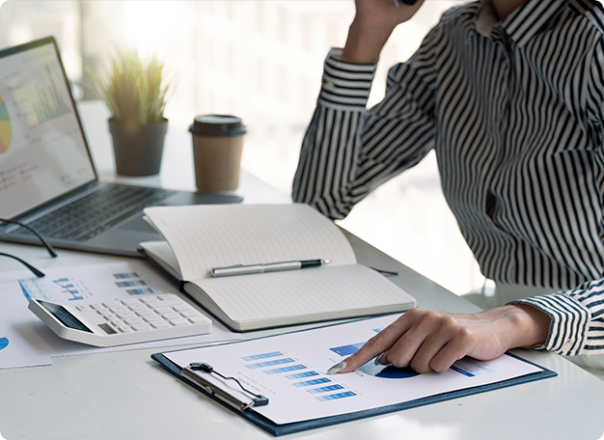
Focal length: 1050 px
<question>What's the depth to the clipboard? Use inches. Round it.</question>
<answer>32 inches</answer>
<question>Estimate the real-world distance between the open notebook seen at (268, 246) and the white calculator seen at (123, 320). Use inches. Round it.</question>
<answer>9 inches</answer>
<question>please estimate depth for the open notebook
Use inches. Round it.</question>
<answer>44 inches</answer>
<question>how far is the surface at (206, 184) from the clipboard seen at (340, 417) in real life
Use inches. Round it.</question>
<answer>26 inches</answer>
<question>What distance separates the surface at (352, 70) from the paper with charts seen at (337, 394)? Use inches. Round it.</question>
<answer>24 inches</answer>
